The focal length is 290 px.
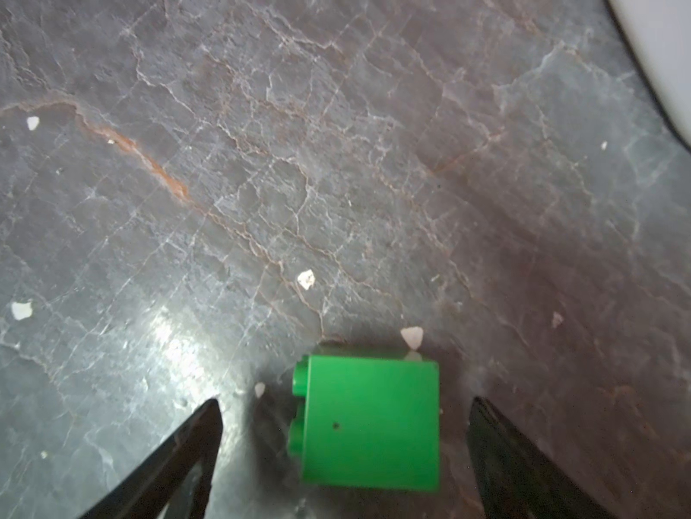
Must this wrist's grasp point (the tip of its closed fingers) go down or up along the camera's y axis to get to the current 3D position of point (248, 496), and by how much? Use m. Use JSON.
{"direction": "down", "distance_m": 0.033}

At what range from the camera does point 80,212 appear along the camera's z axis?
4.87 inches

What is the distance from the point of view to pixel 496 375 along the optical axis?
0.118m

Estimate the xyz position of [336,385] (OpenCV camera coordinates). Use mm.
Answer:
(-3, 34, 86)

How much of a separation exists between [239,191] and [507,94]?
13.2 centimetres

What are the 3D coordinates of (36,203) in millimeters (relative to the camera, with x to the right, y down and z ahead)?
(-135, -23, 124)

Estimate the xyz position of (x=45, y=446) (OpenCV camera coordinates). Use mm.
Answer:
(-113, 66, 109)

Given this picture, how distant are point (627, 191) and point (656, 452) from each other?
3.87 inches

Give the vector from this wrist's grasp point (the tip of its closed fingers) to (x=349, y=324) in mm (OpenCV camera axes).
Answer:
(4, -24, 24)

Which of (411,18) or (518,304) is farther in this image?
(411,18)

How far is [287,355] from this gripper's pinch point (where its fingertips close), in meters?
0.032

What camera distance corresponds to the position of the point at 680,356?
12.1cm

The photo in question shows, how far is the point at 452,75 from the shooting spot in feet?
0.455

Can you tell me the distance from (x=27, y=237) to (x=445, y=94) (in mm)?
194

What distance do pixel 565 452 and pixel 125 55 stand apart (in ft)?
0.820

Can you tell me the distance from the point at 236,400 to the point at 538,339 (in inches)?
4.82

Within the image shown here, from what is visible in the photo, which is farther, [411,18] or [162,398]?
[411,18]

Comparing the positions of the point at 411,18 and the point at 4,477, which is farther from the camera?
the point at 411,18

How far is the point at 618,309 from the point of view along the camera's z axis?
123 mm

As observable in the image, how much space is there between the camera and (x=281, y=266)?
12.2cm

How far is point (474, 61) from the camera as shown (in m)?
0.140

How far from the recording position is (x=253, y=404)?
0.113 m

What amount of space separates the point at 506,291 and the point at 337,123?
101 millimetres

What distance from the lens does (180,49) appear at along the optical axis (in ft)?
0.451

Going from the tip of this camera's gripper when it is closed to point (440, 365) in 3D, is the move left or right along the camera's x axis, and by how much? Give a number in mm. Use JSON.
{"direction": "right", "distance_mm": 41}
